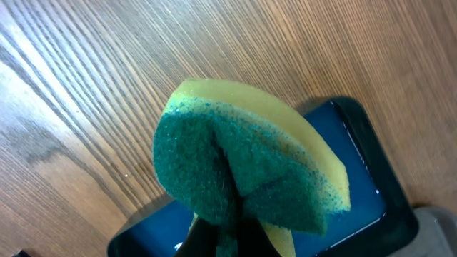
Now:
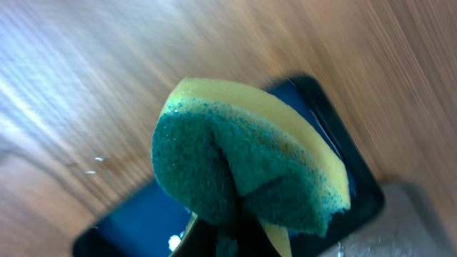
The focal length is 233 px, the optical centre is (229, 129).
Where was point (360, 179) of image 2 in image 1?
[391, 201]
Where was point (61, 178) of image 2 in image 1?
[99, 178]
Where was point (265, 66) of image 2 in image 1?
[304, 83]
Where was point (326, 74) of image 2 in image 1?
[364, 94]
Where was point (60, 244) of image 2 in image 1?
[91, 241]
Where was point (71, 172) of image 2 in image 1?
[109, 173]
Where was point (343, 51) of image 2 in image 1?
[382, 72]
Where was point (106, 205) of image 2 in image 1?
[139, 209]
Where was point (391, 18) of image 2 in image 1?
[436, 42]
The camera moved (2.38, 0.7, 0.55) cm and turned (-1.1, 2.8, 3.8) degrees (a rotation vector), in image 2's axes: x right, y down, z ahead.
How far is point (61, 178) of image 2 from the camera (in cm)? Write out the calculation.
In image 1: (99, 178)
Lens distortion: small
Corrected for the turn = (99, 178) rotated by (1.1, -2.8, -3.8) degrees = (88, 184)
Disparity in x = 88 - 61 = 27 px
Pixels from centre = 88 - 229 = -141 px
Depth = (focal length * move right - pixels from centre * move ahead) / disparity = (233 * 2.38 - (-141) * 0.55) / 27 = (554.54 - (-77.55)) / 27 = 632.09 / 27 = 23.4 cm
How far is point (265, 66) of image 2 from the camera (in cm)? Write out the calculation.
In image 1: (304, 83)
Lens distortion: small
Corrected for the turn = (304, 83) rotated by (1.1, -2.8, -3.8) degrees = (289, 75)
Disparity in x = 289 - 265 = 24 px
Pixels from centre = 289 - 229 = 60 px
Depth = (focal length * move right - pixels from centre * move ahead) / disparity = (233 * 2.38 - 60 * 0.55) / 24 = (554.54 - 33) / 24 = 521.54 / 24 = 21.7 cm
